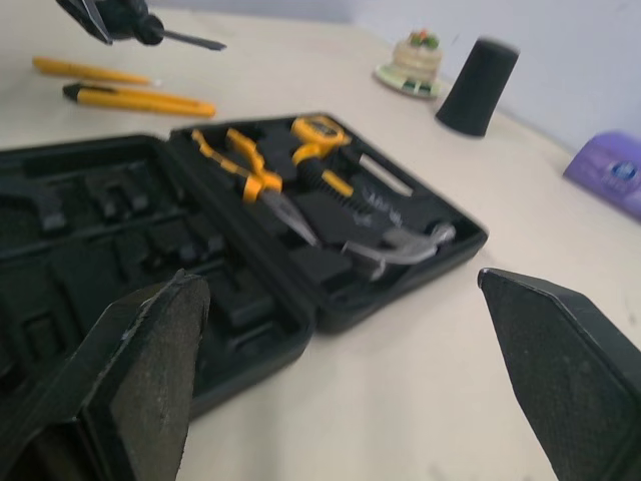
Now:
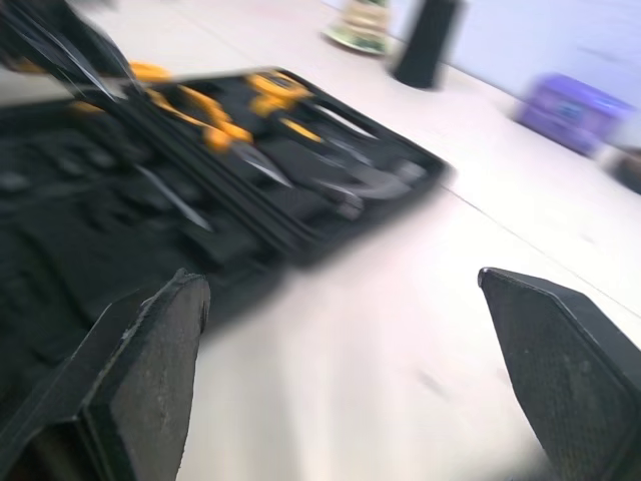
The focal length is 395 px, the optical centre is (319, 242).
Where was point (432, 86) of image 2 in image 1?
[478, 134]
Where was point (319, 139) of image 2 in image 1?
[353, 194]
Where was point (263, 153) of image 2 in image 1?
[296, 207]
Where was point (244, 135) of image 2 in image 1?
[277, 184]
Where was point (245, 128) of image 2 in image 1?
[279, 176]
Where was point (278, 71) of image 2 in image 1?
[322, 116]
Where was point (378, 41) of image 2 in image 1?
[427, 84]
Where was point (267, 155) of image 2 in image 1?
[300, 209]
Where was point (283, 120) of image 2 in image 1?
[319, 170]
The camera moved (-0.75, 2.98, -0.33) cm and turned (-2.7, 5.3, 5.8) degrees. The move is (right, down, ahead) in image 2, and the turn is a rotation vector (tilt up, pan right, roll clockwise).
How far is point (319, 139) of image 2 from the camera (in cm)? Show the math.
In image 1: (353, 194)
Lens distortion: small
With the camera's turn undone = (353, 194) rotated by (2.7, -5.3, -5.8) degrees = (311, 174)
Parallax in y = 174 - 139 = 35 px
Pixels from centre = 174 - 242 = -68 px
Depth = (focal length · move down - pixels from centre · move ahead) / parallax = (395 · 2.98 - (-68) · (-0.33)) / 35 = (1177.1 - 22.44) / 35 = 1154.66 / 35 = 33.0 cm
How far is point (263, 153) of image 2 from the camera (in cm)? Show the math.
In image 1: (296, 207)
Lens distortion: small
With the camera's turn undone = (296, 207) rotated by (2.7, -5.3, -5.8) degrees = (254, 192)
Parallax in y = 192 - 153 = 39 px
Pixels from centre = 192 - 242 = -50 px
Depth = (focal length · move down - pixels from centre · move ahead) / parallax = (395 · 2.98 - (-50) · (-0.33)) / 39 = (1177.1 - 16.5) / 39 = 1160.6 / 39 = 29.8 cm
